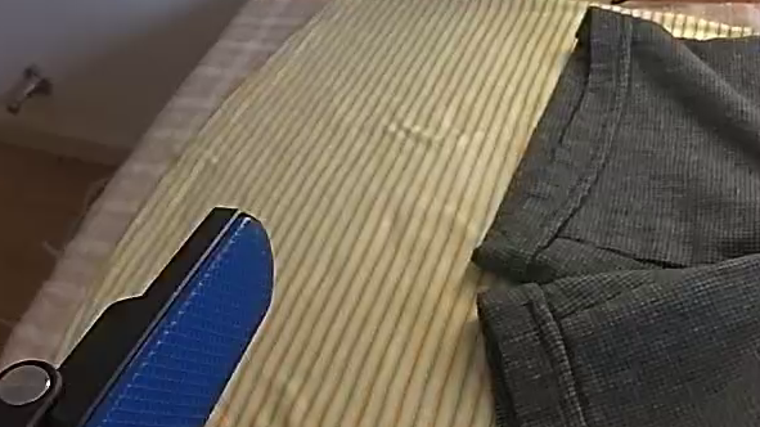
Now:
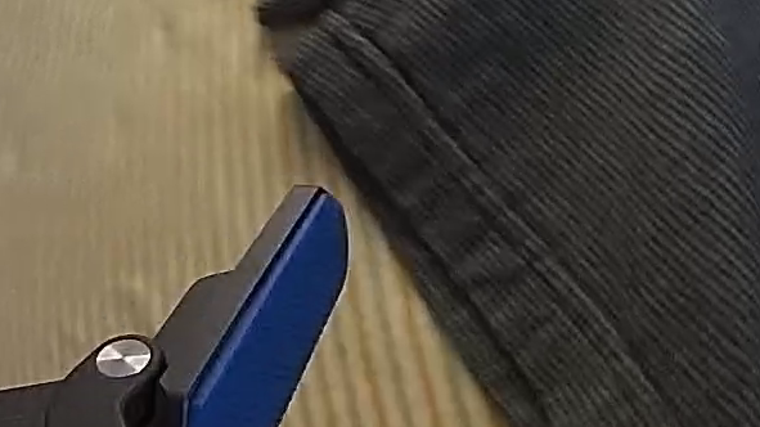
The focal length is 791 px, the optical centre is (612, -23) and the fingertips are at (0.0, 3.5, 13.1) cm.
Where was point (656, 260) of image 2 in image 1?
out of view
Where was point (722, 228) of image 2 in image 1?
out of view
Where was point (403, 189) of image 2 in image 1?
[531, 425]
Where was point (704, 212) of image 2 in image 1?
out of view
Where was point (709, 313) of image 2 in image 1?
out of view
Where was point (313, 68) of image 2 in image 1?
[506, 315]
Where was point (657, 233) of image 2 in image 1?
out of view
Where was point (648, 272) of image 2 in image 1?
out of view
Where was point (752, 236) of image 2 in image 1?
out of view
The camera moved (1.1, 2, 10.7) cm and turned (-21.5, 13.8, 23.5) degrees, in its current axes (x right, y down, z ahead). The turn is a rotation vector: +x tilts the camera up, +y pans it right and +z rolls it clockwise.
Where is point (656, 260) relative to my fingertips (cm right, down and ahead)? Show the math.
Match in image 1: out of view, so can't triangulate
Estimated depth ≈ 21.4 cm
Right of the camera ≈ 1.2 cm
Down from the camera ≈ 8.0 cm
From the fingertips = (right, down, depth) − fingertips = (1.2, 8.0, 21.4) − (0.0, 3.5, 13.1) = (1.2, 4.5, 8.3) cm
Would the fingertips close on that exact spot? no
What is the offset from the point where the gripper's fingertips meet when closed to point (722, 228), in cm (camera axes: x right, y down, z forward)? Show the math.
Match in image 1: out of view, so can't triangulate
Estimated depth ≈ 21.5 cm
Right of the camera ≈ 3.1 cm
Down from the camera ≈ 7.1 cm
From the fingertips = (right, down, depth) − fingertips = (3.1, 7.1, 21.5) − (0.0, 3.5, 13.1) = (3.1, 3.6, 8.4) cm
Would the fingertips close on that exact spot? no
